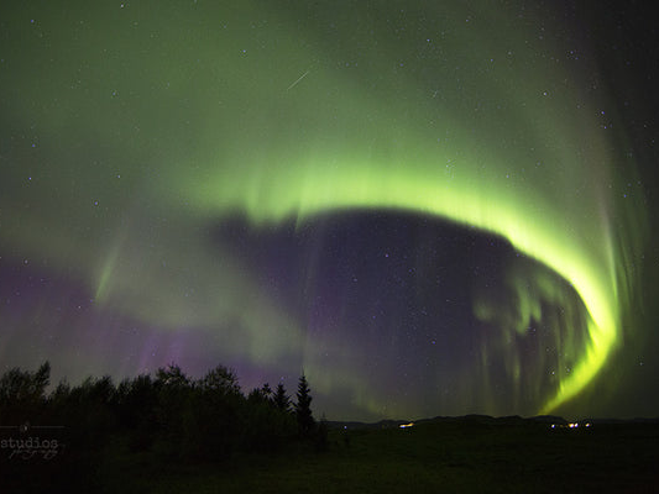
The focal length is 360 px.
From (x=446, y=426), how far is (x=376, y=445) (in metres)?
28.3

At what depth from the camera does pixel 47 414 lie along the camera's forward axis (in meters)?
7.96

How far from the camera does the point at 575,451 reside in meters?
23.6

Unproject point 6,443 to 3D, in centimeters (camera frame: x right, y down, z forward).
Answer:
(-642, 398, 683)

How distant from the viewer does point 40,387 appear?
24.9 ft

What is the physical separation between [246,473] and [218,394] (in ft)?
16.8

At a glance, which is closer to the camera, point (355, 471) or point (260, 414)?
point (355, 471)

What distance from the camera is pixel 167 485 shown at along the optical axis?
13.4 metres

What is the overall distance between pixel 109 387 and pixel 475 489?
1502 inches

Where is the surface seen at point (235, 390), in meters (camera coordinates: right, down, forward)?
(-5.74, 8.91, 21.53)

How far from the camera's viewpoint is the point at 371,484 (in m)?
14.5

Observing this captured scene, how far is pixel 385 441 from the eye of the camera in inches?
1451

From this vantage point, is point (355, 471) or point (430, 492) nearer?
point (430, 492)

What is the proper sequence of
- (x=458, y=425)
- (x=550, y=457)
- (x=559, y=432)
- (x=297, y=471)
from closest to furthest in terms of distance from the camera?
(x=297, y=471), (x=550, y=457), (x=559, y=432), (x=458, y=425)

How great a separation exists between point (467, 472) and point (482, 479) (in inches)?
85.4

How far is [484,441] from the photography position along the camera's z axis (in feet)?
111

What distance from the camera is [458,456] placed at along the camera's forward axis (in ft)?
80.1

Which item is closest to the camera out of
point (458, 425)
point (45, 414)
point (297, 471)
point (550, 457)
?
point (45, 414)

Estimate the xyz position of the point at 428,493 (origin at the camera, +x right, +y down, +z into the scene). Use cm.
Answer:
(353, 901, 1312)

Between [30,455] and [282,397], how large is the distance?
1550 inches

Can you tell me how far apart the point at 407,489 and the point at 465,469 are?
21.9 feet

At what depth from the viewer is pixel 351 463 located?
2043 centimetres

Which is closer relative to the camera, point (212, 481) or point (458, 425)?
point (212, 481)
